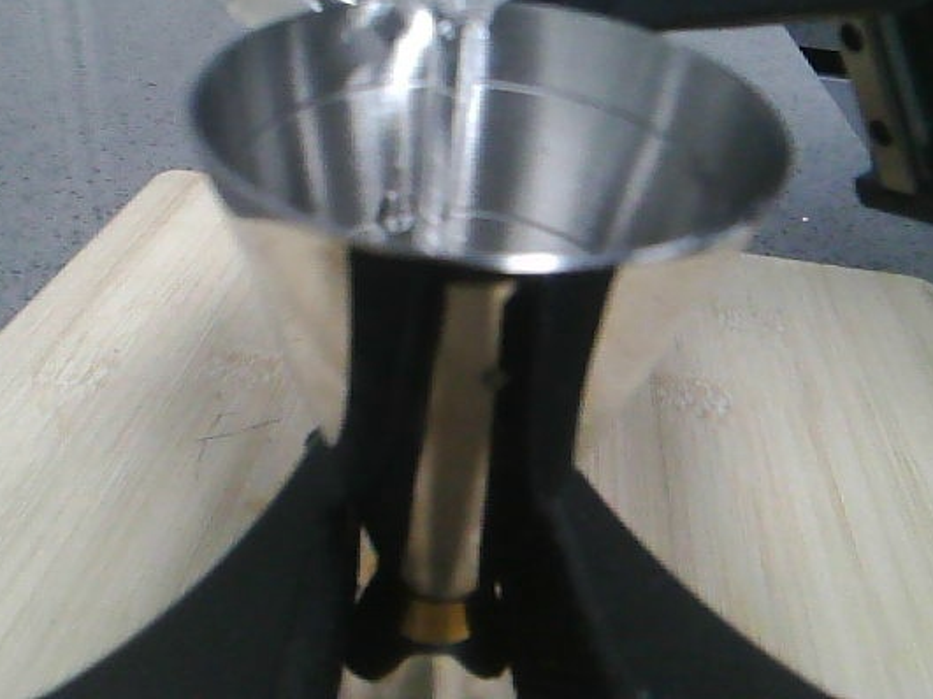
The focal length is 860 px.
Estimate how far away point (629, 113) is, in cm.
8.1
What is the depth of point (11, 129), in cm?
37.9
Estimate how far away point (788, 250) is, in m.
0.348
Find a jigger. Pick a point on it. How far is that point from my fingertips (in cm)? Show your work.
Where the fingertips would meet: pixel (435, 488), depth: about 11.6 cm
Jigger: pixel (615, 164), depth: about 8.1 cm
Forward = object depth - fingertip depth = 8.1 - 11.6 = -3.5 cm
Right of the fingertips: about 1.7 cm
Down from the fingertips: about -4.0 cm
Distance = sqrt(forward^2 + right^2 + down^2) = sqrt((-3.5)^2 + 1.7^2 + (-4.0)^2) = 5.6 cm
